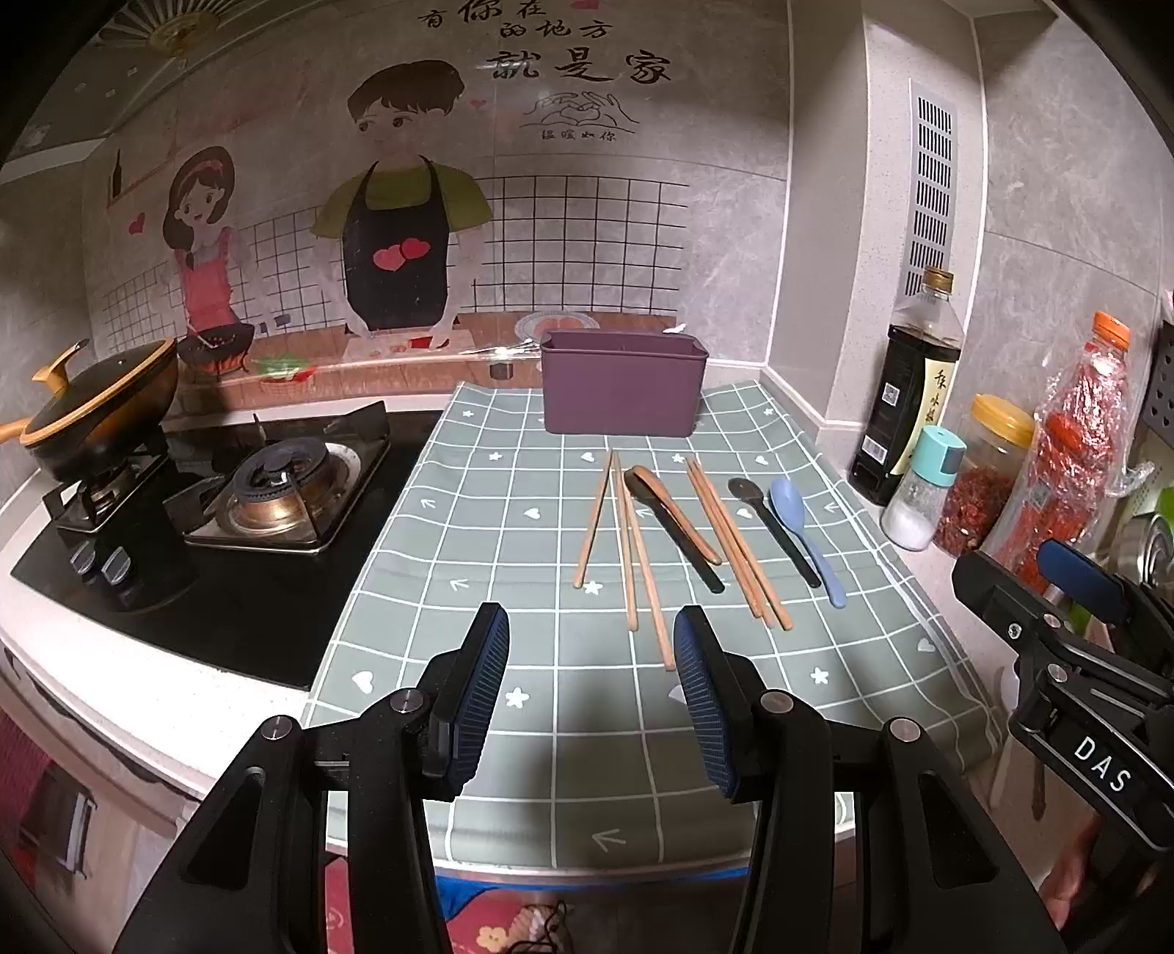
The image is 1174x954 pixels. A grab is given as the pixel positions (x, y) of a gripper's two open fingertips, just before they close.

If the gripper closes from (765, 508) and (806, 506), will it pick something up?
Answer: Yes

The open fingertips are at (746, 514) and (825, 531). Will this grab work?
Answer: No

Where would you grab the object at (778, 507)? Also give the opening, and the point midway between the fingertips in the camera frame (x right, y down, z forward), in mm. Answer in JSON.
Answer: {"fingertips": [[759, 506], [809, 509]], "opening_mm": 55, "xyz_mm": [191, 12, 412]}

